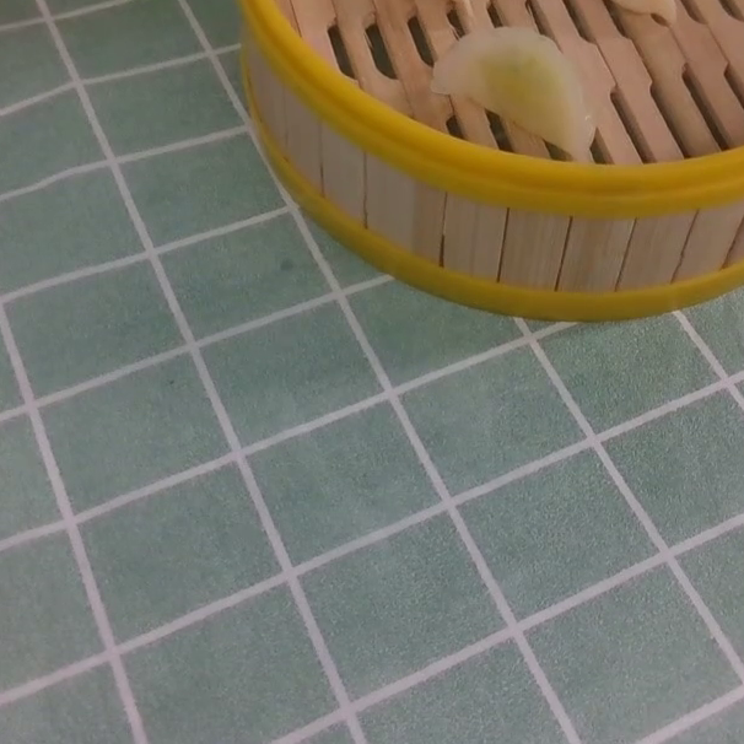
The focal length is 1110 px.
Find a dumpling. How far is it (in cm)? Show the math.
Location: (502, 66)
Endpoints: (453, 46), (590, 111)
Apparent size = √((590 − 453)² + (111 − 46)²) = 152 px
Physical size ≈ 4.8 cm
Depth = focal length × physical size ÷ apparent size = 1110 × 4.8 ÷ 152 = 35.1 cm
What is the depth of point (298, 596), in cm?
29.9
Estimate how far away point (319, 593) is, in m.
0.30
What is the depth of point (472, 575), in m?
0.31
